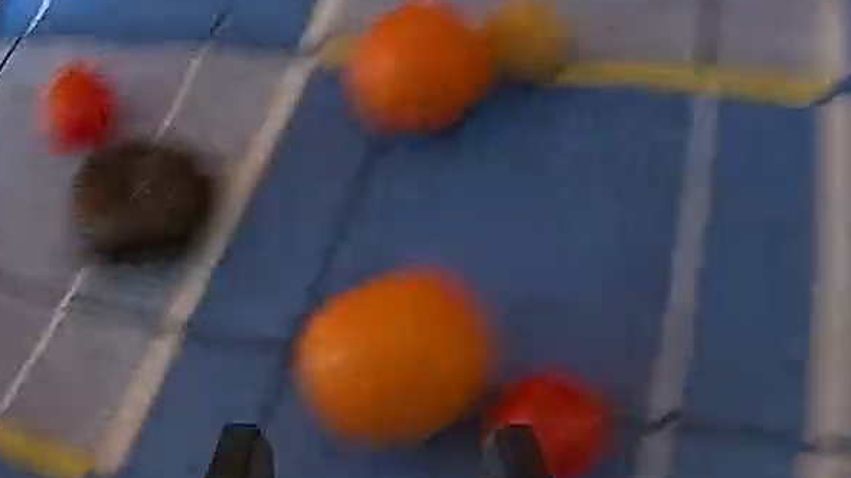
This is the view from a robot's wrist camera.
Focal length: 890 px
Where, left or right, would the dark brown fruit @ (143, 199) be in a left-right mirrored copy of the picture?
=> right
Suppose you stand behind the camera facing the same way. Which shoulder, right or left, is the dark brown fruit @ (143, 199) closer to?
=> left
